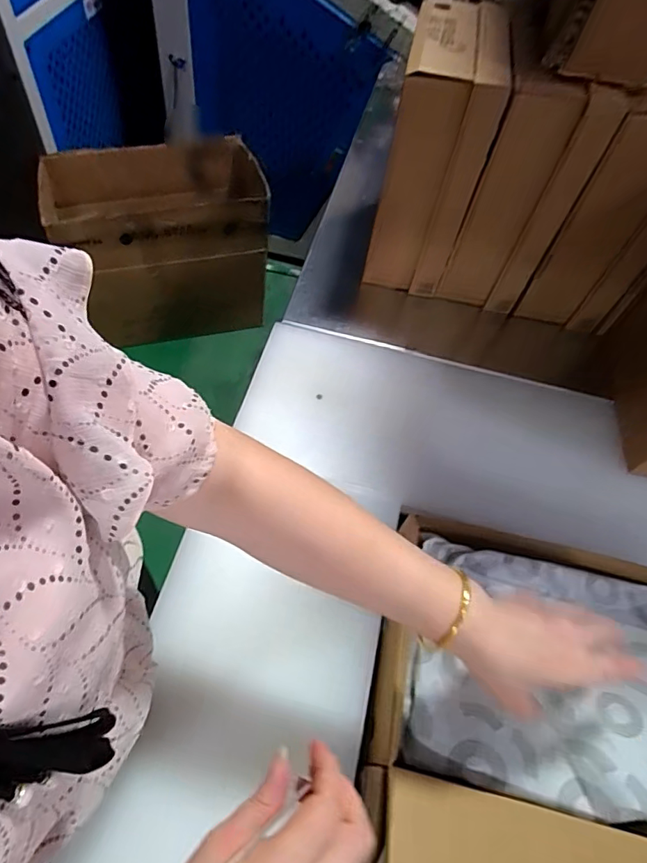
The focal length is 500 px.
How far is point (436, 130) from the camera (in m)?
0.669
